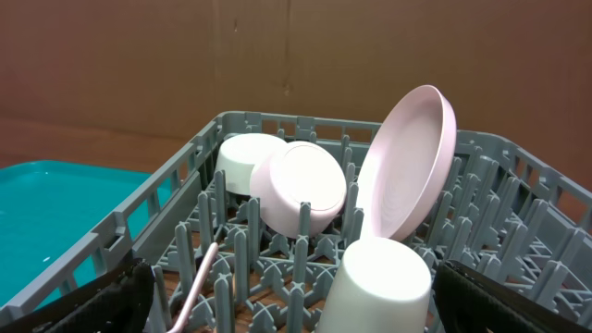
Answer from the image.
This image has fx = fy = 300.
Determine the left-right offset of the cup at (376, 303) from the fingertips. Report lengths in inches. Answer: 1.9 right
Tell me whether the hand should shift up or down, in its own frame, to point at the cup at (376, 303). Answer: down
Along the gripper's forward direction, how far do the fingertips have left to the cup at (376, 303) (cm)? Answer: 5.5
